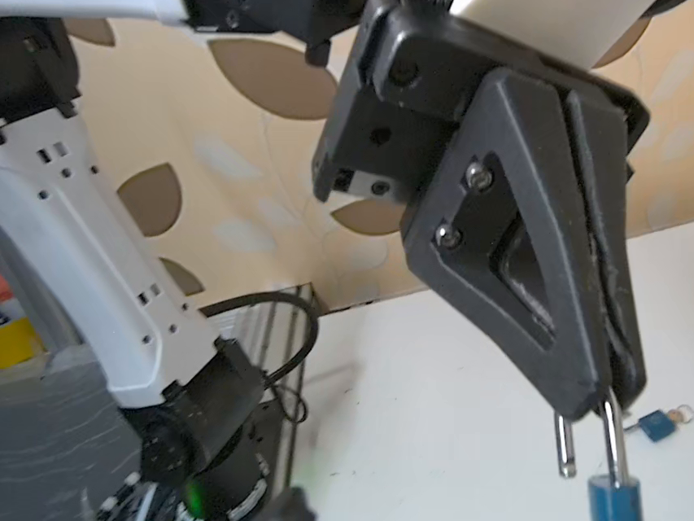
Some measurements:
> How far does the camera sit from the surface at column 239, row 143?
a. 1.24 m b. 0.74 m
b
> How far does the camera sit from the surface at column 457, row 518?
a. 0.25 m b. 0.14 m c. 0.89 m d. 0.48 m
d
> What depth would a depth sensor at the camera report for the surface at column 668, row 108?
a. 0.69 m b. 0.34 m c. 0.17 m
a
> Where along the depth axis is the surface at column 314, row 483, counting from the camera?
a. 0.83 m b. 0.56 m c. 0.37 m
b
